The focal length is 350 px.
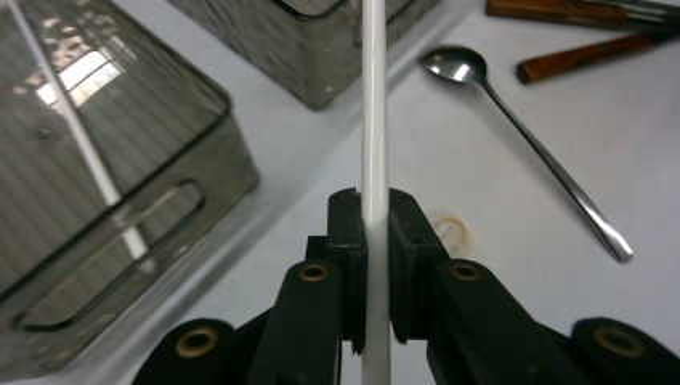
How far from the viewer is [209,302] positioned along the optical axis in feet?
0.62

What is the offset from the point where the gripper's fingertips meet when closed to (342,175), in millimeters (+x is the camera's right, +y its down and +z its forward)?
(-8, -18, 103)

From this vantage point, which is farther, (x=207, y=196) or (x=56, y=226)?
(x=56, y=226)

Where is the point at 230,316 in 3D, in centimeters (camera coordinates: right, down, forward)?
(-5.9, 6.7, 18.6)

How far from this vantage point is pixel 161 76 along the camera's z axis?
20.7 centimetres

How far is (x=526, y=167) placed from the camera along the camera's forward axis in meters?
0.22

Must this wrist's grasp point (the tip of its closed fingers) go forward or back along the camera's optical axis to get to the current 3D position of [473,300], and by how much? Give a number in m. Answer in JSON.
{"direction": "back", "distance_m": 0.052}

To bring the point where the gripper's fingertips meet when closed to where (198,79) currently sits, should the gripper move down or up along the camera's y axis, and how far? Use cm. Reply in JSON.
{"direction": "up", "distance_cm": 5.8}

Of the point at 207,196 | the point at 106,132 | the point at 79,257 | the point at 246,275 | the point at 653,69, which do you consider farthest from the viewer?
the point at 653,69

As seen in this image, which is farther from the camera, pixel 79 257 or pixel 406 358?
pixel 406 358

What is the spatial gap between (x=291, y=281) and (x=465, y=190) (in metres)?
0.17

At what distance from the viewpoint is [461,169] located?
0.715 ft

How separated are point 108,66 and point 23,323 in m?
0.18

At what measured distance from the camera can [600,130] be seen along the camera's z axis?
0.746 ft

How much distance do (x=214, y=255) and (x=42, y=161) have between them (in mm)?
130

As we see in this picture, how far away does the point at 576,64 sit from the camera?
9.30 inches

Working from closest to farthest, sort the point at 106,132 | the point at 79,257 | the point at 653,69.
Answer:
the point at 79,257
the point at 106,132
the point at 653,69

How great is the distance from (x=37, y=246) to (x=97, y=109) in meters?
0.09

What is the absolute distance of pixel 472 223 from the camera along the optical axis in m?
0.20

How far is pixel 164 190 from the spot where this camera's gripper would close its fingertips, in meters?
0.09

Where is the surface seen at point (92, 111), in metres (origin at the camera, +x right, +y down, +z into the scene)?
(-0.165, -0.054, 0.230)

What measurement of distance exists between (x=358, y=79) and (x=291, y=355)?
0.22 m

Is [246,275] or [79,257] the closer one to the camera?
[79,257]

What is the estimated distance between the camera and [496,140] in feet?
0.74

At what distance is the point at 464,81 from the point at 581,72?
90mm

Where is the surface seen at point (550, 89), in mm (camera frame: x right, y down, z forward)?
(146, -72, 239)

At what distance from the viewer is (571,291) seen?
0.19 m
